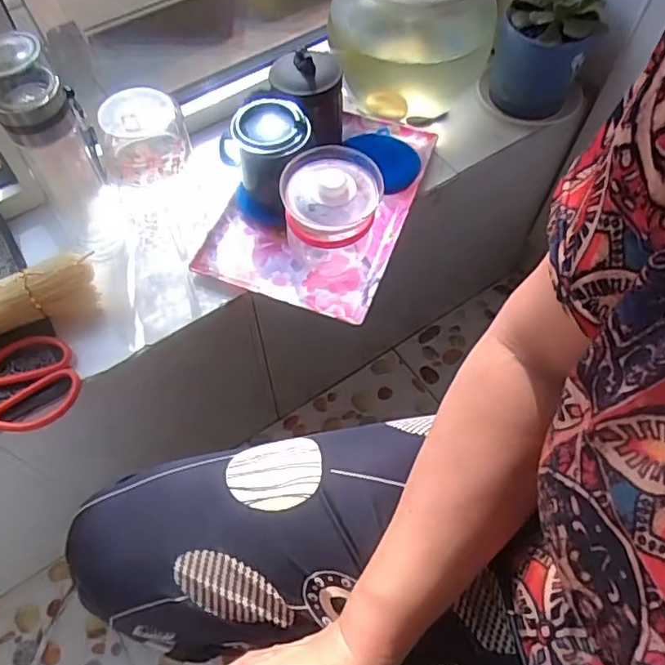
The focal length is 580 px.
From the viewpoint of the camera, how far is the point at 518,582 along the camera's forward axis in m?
0.360

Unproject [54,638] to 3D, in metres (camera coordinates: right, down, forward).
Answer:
(-0.396, 0.435, 0.804)

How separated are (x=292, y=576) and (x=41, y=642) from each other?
0.628 meters

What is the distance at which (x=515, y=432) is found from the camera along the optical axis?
337mm

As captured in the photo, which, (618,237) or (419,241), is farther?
(419,241)

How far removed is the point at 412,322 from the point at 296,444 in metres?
0.610

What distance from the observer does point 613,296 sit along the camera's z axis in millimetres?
261

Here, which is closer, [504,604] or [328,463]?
[504,604]

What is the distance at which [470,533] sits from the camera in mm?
342

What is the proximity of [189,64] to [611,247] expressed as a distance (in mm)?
740

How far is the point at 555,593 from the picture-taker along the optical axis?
336mm

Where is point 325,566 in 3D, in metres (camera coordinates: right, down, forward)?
(-0.005, 0.158, 0.392)

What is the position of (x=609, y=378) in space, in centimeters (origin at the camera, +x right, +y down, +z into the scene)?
(11.3, 1.9, 24.3)

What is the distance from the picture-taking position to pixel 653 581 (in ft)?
0.724

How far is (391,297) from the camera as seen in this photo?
91.8 centimetres

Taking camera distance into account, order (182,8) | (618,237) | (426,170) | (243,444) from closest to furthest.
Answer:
(618,237)
(426,170)
(182,8)
(243,444)

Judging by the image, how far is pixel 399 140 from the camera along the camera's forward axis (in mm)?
739

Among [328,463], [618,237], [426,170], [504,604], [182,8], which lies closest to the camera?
[618,237]

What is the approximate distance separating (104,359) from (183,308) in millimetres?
105

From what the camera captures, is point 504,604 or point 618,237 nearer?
point 618,237

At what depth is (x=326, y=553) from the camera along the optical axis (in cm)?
39.3

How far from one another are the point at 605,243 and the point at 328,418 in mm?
747

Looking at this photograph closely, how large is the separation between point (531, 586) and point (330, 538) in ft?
0.418
